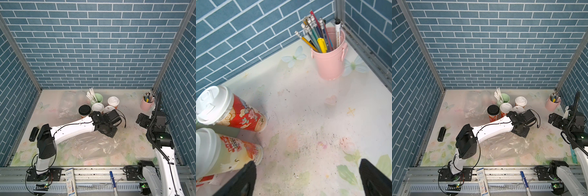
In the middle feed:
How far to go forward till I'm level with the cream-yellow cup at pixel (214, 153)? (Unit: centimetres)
7.9 cm
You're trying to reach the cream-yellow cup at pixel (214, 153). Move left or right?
left
